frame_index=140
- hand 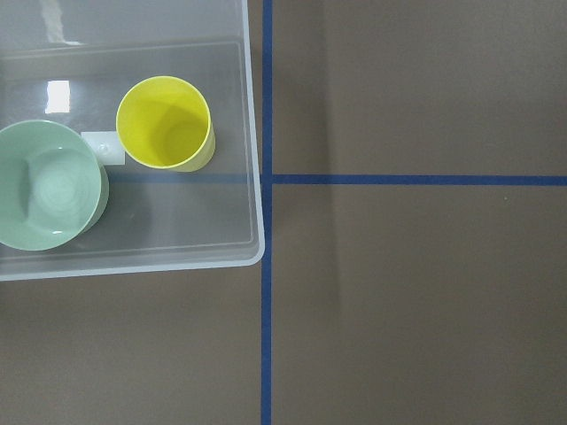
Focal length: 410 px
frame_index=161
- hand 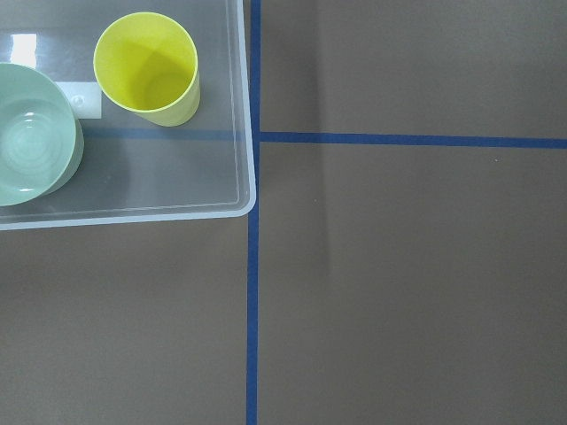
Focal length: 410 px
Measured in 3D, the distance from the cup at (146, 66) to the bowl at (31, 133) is 12.5 centimetres.
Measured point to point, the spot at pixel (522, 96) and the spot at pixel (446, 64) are 8.4 centimetres apart.
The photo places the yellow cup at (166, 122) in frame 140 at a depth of 39.5 centimetres.
